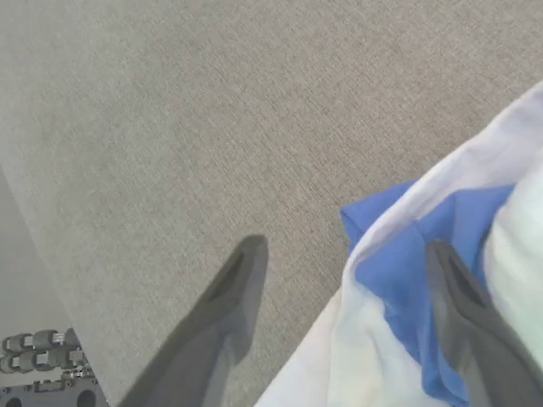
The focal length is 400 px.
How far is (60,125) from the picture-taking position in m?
0.285

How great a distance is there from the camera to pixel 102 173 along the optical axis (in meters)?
0.261

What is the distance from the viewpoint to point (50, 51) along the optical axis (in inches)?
12.21

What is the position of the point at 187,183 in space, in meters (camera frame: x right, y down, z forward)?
(-0.045, -0.011, 0.229)

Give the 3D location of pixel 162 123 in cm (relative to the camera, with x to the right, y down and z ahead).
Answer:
(-6.2, -4.7, 24.9)

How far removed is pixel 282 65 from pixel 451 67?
0.301 ft

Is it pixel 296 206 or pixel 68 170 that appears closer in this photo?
pixel 296 206

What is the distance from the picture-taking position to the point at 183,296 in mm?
207

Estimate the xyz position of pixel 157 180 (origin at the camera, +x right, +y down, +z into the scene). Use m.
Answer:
(-0.063, -0.013, 0.239)

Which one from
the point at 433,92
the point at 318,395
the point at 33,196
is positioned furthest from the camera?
the point at 33,196

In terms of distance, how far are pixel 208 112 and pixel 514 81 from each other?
16.2 cm

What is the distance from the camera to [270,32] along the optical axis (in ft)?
0.788

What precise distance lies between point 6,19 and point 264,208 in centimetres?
28.9

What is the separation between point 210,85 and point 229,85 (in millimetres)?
13

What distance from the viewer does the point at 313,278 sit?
0.186 m

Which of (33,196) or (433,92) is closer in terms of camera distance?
(433,92)

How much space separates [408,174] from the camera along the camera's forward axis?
18.3cm

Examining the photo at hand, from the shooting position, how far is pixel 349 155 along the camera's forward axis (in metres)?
0.197

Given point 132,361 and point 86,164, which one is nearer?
point 132,361

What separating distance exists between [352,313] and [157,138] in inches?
6.18

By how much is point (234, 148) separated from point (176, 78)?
68 millimetres

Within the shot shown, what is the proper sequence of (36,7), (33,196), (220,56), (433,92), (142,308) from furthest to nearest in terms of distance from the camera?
(36,7) > (33,196) > (220,56) > (142,308) > (433,92)

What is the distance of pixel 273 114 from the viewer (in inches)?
8.69
